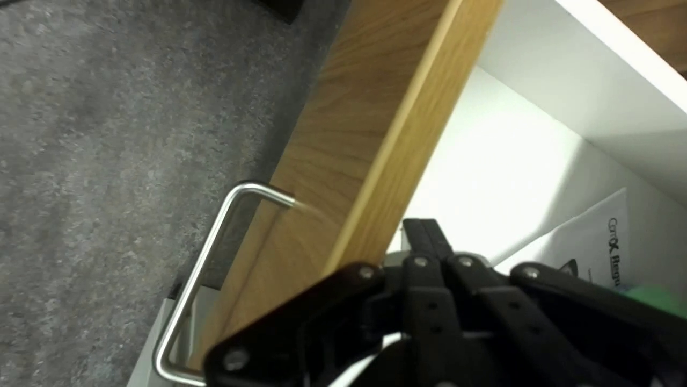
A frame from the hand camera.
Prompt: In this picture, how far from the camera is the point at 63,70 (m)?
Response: 0.798 m

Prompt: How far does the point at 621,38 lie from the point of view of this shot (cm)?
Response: 19.3 cm

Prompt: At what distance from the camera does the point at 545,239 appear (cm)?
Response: 30.8 cm

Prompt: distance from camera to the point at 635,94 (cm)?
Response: 21.9 cm

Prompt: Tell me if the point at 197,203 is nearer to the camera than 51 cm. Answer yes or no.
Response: no

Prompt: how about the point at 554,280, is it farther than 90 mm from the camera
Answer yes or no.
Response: yes

